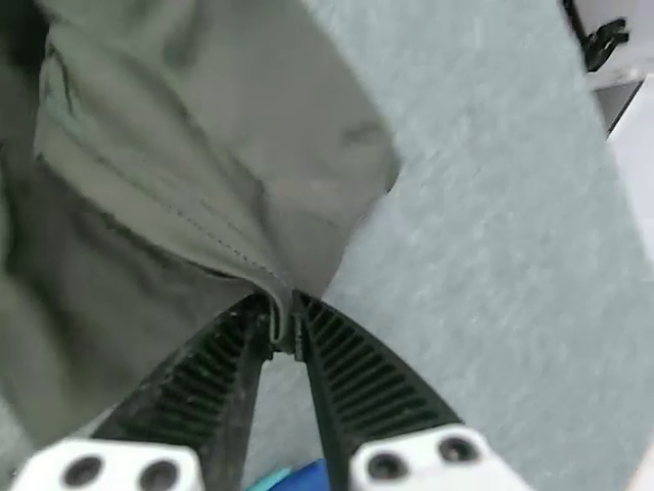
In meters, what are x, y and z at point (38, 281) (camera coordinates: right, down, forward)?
(-0.113, 0.017, 0.186)

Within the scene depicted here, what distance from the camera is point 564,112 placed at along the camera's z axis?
374 mm

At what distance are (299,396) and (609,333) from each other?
0.323 meters

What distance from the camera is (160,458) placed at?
0.073 meters

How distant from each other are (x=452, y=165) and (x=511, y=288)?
11.2cm

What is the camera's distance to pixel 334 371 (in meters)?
0.101

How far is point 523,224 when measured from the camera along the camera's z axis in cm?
35.8

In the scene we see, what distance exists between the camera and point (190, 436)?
3.19 inches

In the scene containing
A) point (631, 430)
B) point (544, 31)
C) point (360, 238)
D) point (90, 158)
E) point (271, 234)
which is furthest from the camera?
point (631, 430)

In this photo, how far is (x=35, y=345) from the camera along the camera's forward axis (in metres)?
0.185

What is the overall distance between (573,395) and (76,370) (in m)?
0.393

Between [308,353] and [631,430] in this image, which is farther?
[631,430]

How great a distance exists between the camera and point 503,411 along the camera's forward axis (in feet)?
1.174

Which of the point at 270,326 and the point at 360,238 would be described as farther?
the point at 360,238

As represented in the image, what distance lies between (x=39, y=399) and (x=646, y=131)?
106.6 cm

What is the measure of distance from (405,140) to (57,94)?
0.638 ft

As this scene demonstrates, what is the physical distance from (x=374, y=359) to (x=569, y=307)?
355 mm

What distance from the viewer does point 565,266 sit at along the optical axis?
388mm

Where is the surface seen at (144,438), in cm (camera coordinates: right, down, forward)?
(-3.0, 3.4, 7.9)

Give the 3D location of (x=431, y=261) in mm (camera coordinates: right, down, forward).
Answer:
(73, 15, 310)

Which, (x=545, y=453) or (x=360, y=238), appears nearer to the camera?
(x=360, y=238)

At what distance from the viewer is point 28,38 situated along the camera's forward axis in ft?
0.589

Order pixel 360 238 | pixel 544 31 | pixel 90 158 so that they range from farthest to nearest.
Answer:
pixel 544 31
pixel 360 238
pixel 90 158
